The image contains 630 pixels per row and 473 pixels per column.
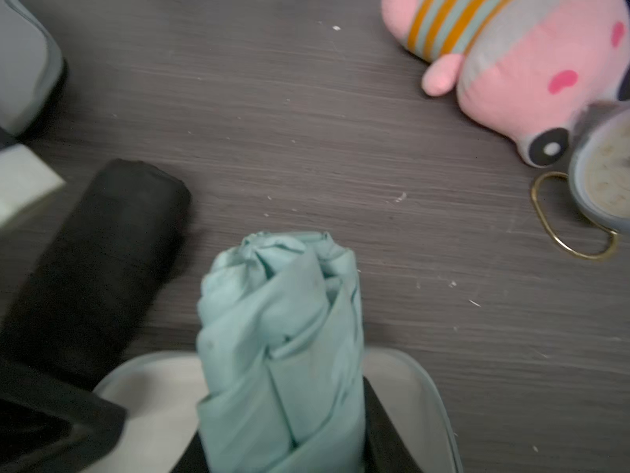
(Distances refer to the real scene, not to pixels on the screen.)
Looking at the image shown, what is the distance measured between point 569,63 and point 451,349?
0.668 feet

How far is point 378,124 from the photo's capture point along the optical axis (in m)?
0.245

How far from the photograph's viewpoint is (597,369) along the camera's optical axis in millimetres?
179

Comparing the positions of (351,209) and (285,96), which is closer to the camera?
(351,209)

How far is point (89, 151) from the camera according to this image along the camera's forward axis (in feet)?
0.664

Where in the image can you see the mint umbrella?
(282, 347)

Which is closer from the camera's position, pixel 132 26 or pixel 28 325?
pixel 28 325

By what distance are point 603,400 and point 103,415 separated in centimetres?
27.7

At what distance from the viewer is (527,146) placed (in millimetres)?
234

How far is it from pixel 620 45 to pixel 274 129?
9.73 inches

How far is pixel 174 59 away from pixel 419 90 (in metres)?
0.242

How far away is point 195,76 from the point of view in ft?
0.808

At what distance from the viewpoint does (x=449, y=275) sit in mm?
194

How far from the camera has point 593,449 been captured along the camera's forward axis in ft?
0.527

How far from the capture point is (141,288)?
14.4cm

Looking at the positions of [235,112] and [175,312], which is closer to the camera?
[175,312]

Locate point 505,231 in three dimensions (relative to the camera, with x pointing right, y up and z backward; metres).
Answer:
(0.150, 0.004, -0.214)

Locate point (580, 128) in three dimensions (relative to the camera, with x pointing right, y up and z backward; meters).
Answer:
(0.207, 0.078, -0.214)
